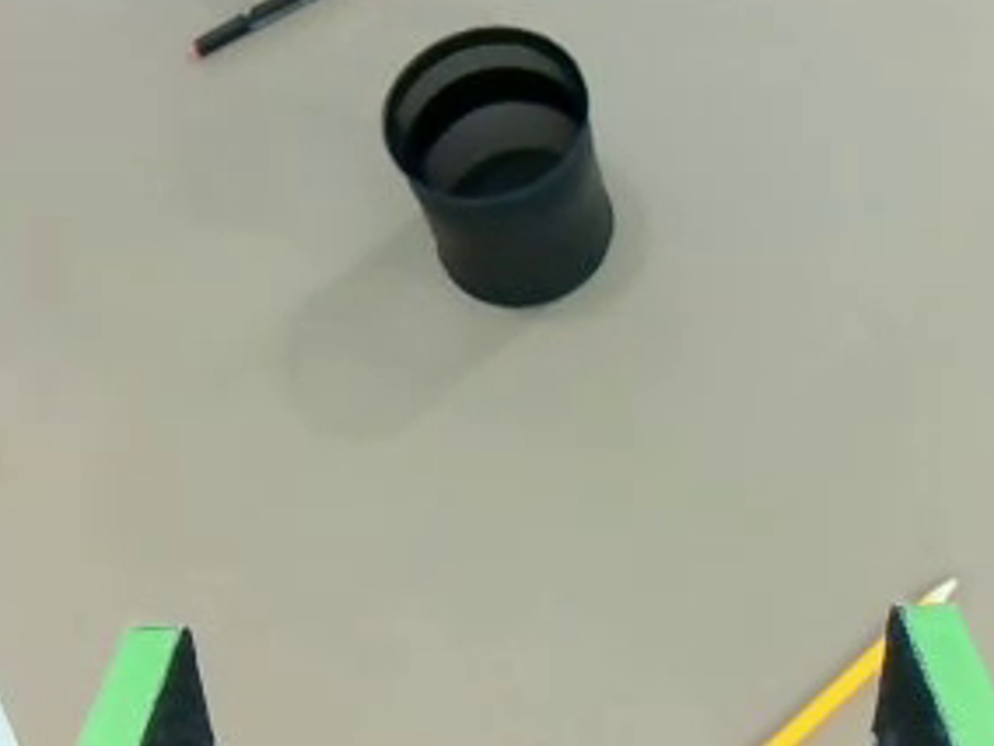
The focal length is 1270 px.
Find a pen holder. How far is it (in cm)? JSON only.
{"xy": [488, 117], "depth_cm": 55.5}
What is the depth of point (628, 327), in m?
0.552
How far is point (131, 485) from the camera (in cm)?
55.6
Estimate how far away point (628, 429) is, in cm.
53.3
